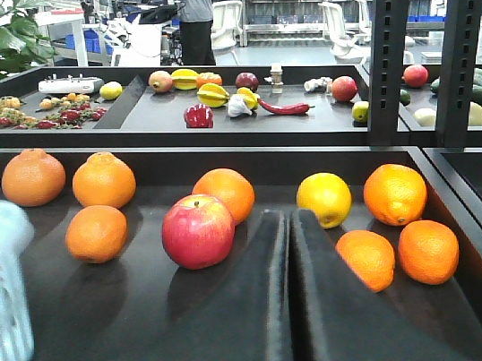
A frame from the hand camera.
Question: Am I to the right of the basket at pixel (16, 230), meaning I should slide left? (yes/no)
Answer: Yes

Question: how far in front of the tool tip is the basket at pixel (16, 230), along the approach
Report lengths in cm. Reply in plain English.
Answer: The approach depth from the fingertips to the basket at pixel (16, 230) is about 24.3 cm.

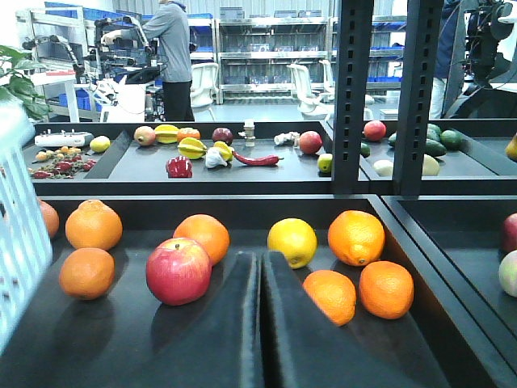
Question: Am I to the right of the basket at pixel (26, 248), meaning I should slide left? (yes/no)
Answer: Yes

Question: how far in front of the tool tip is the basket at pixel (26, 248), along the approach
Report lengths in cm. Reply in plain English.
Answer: The approach depth from the fingertips to the basket at pixel (26, 248) is about 27.9 cm.

